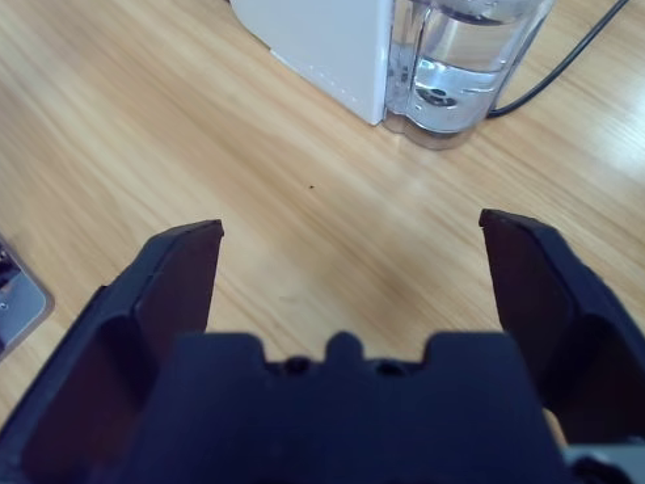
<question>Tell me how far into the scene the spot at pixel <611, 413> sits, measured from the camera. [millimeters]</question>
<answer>68 mm</answer>
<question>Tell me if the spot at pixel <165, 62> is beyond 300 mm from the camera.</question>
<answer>Yep</answer>
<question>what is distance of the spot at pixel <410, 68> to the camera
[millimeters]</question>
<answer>254 mm</answer>
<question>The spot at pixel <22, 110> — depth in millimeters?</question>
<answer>362 mm</answer>
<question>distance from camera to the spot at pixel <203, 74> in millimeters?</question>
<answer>357 mm</answer>
